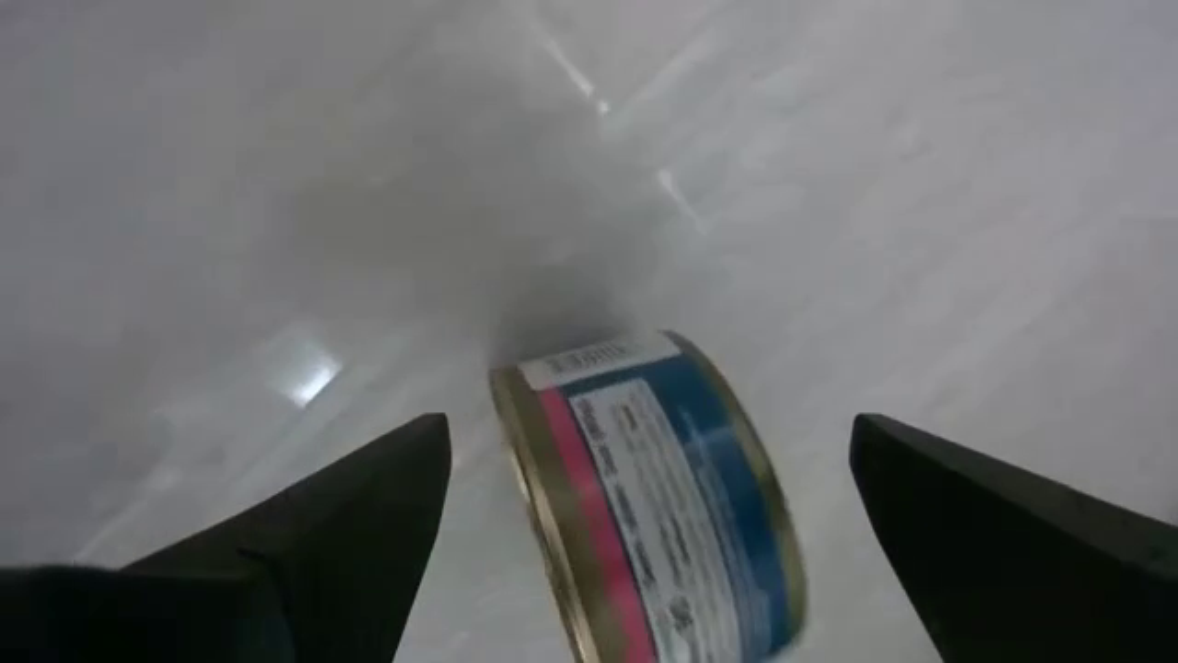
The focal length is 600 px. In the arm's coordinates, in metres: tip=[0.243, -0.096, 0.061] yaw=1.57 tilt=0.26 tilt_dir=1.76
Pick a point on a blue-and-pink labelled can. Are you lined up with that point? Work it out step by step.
Blue-and-pink labelled can: pixel (645, 487)
Spot straight below the gripper: (645, 430)
Gap right in the image ≈ -0.002 m
Gap up in the image ≈ -0.008 m
Image right, in the arm's axes = (cos(yaw), sin(yaw)) = (cos(1.57), sin(1.57)) = (0.001, 1.000)
Image up, in the arm's axes = (-sin(yaw), cos(yaw)) = (-1.000, 0.001)
Move = gap right × image right + gap up × image up = -0.002 × (0.001, 1.000) + (-0.008) × (-1.000, 0.001) = (0.008, -0.002) m
Target = tip + move = (0.243, -0.096) + (0.008, -0.002) = (0.251, -0.098) m
Length of the move = √(0.008² + (-0.002)²) = 0.008 m
Lined up (within 0.02 m)? 0.008 < 0.02, so yes
